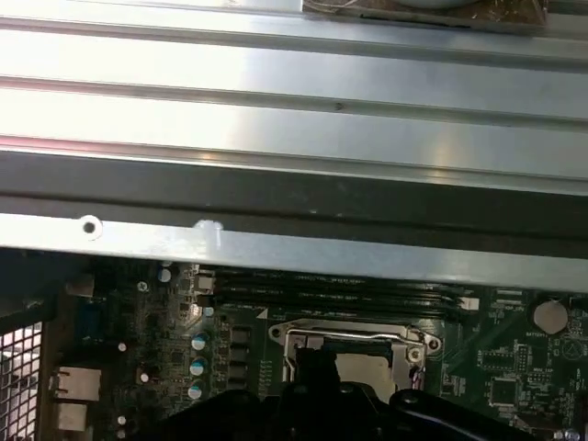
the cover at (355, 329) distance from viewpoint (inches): 8
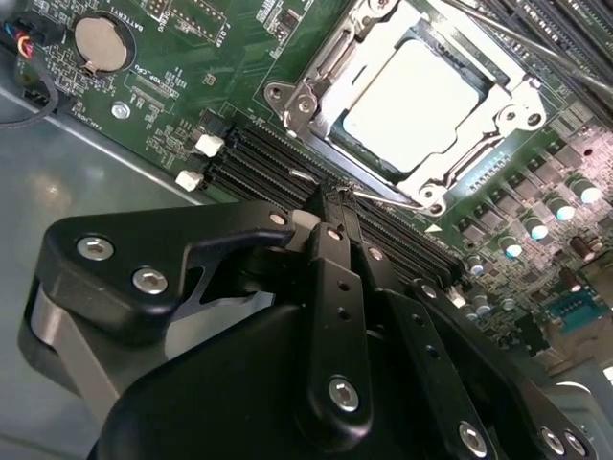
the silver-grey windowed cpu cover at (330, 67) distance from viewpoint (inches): 6
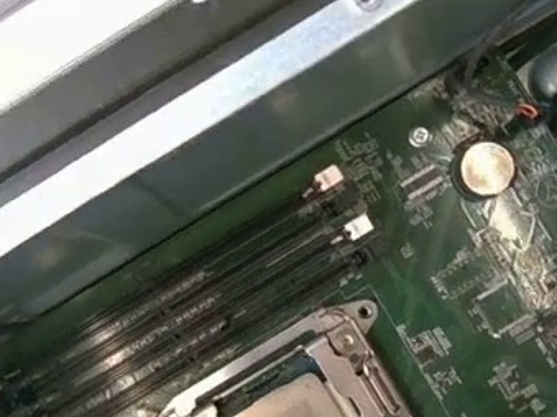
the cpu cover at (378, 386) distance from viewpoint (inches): 9
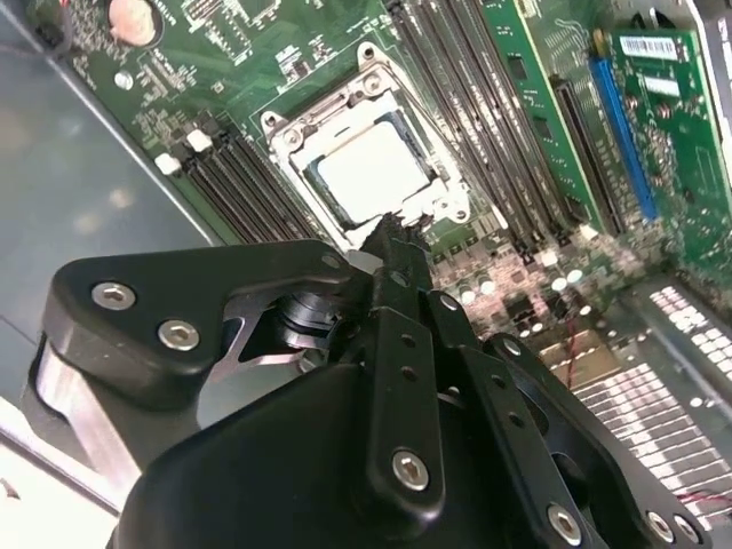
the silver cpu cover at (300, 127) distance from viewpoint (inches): 9
